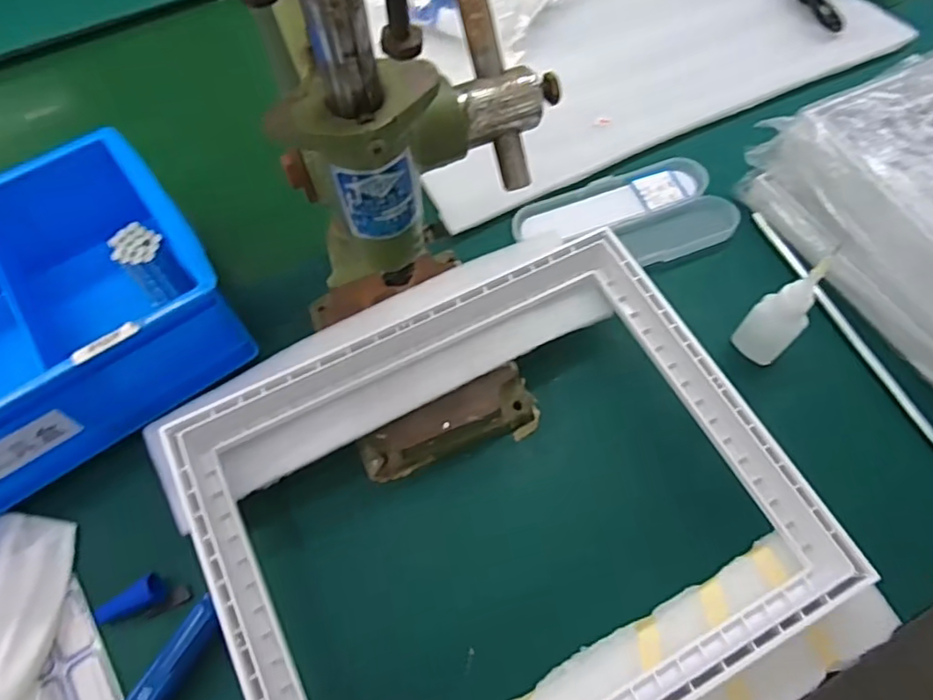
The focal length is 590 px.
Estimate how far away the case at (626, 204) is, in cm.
49.8
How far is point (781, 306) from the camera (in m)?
0.393
